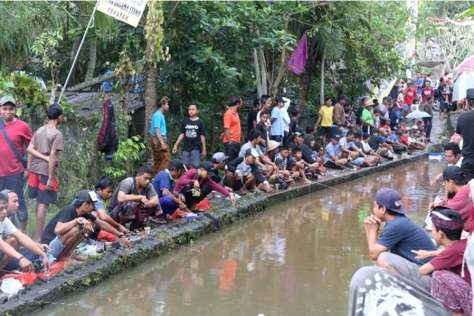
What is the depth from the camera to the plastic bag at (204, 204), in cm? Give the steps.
Opposite edges: (196, 207), (208, 198)
Real span across the line of sight ~ 24.7 cm
Span in the image = sqrt((208 - 196)**2 + (207 - 198)**2) = 15 px
Focal length ~ 670 px
Depth = focal length * real span / span in the image = 670 * 24.7 / 15 = 1103.3 cm
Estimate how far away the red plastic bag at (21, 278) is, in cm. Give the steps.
Opposite edges: (2, 278), (37, 275)
Real span across the line of sight ~ 34.7 cm
Span in the image = sqrt((37 - 2)**2 + (278 - 275)**2) = 35 px
Depth = focal length * real span / span in the image = 670 * 34.7 / 35 = 664.3 cm
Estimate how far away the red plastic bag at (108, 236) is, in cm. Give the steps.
Opposite edges: (98, 233), (116, 240)
Real span across the line of sight ~ 24.3 cm
Span in the image = sqrt((116 - 98)**2 + (240 - 233)**2) = 19 px
Depth = focal length * real span / span in the image = 670 * 24.3 / 19 = 856.9 cm
